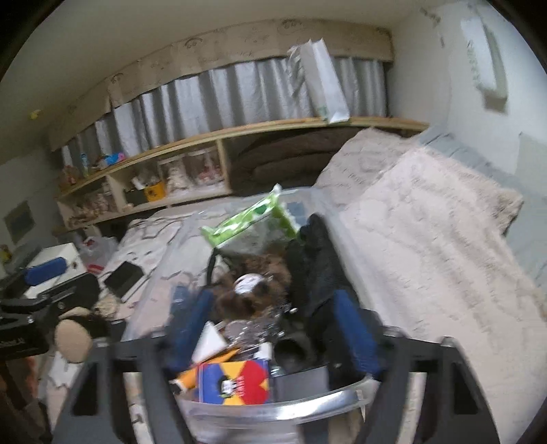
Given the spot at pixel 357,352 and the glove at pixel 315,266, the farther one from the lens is the glove at pixel 315,266.
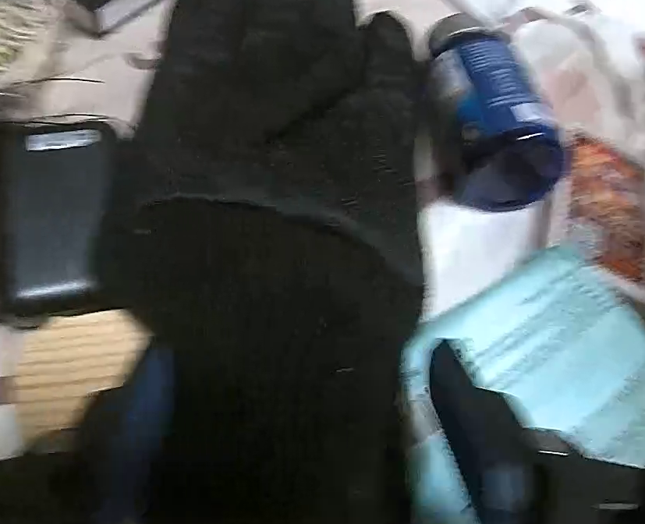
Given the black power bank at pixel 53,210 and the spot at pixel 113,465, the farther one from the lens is the black power bank at pixel 53,210.
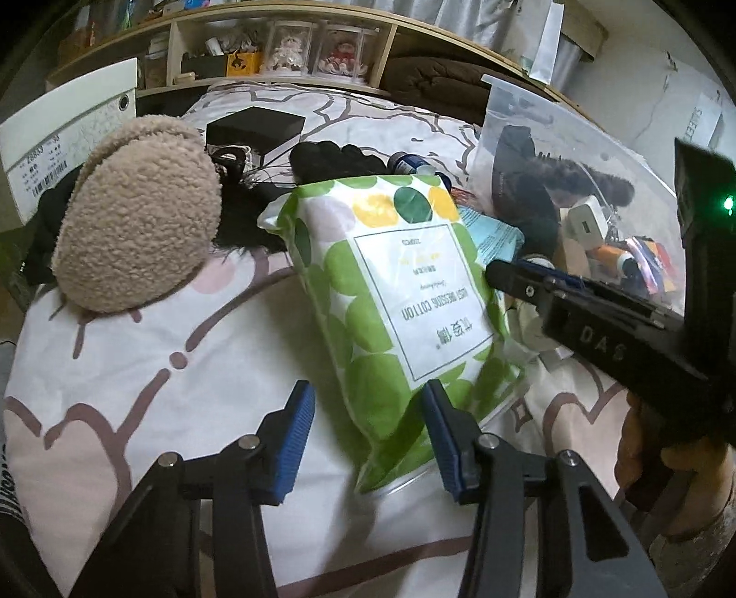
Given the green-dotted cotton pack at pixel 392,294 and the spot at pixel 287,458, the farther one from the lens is the green-dotted cotton pack at pixel 392,294.
